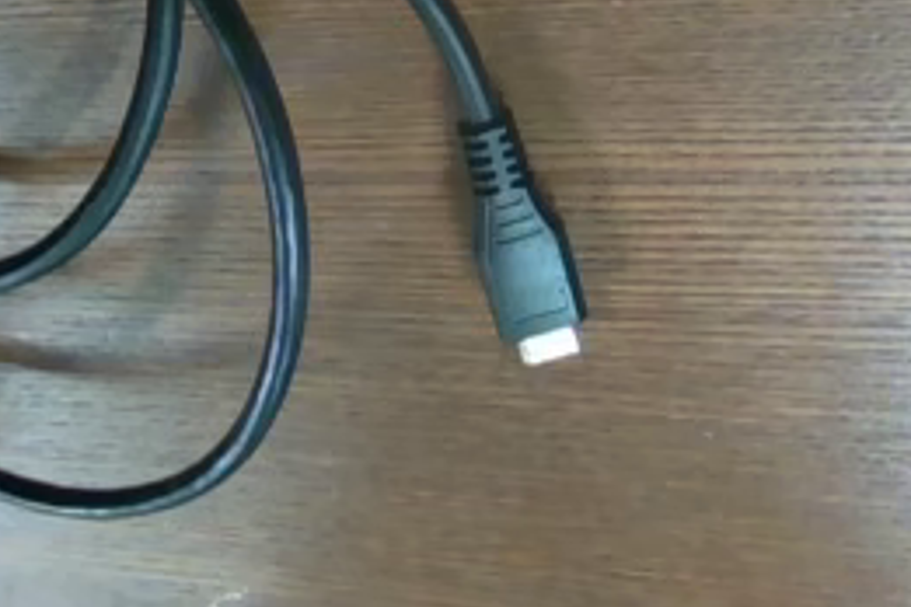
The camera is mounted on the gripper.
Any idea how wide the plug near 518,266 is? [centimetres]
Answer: Approximately 1.4 centimetres
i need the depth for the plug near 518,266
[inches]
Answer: Approximately 7.1 inches
